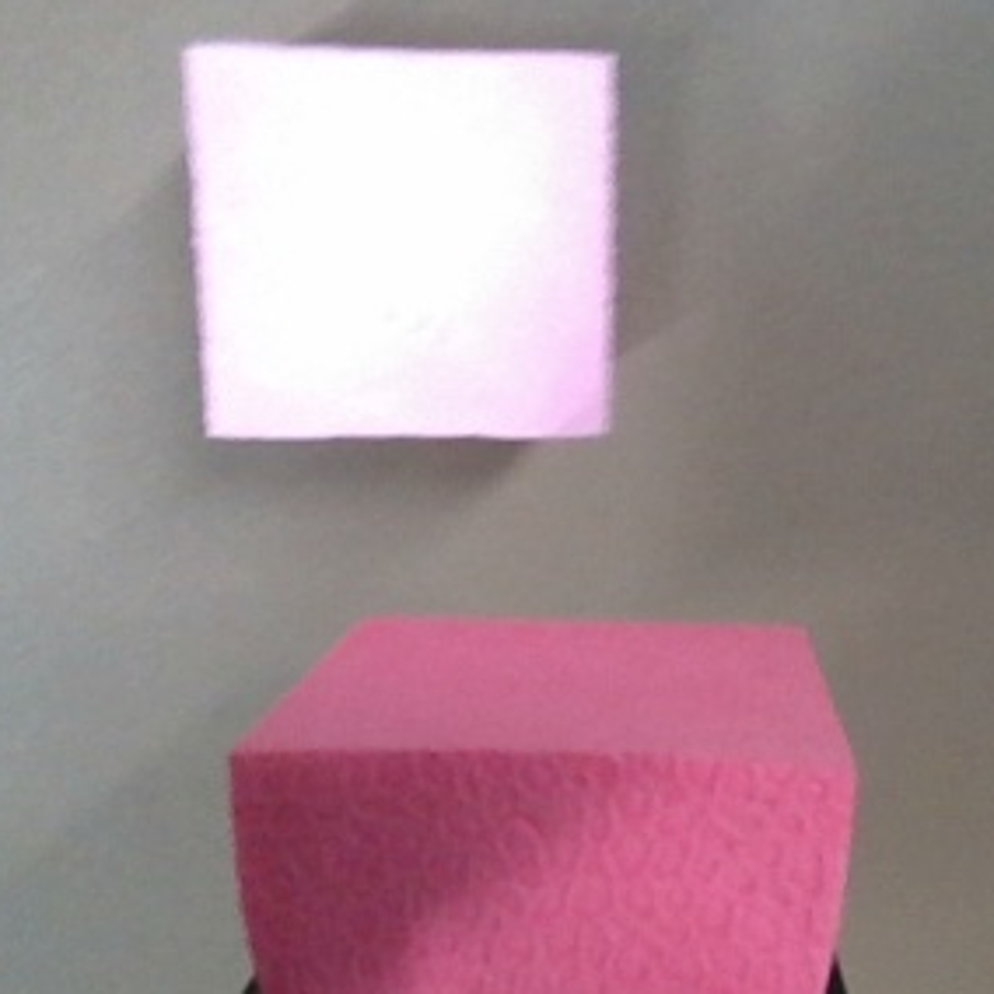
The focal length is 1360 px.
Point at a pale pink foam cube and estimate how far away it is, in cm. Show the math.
Pixel: (407, 243)
Edge pixels: (194, 241), (614, 241)
Span in pixels = 614 − 194 = 420 px
Actual span ≈ 6.4 cm
Depth = focal length × actual span / span in pixels = 1360 × 6.4 / 420 = 20.7 cm
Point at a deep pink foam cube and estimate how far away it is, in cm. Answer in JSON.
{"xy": [540, 950], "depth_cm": 12.7}
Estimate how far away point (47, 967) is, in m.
0.296
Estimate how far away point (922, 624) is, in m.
0.304
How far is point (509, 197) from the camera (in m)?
0.210
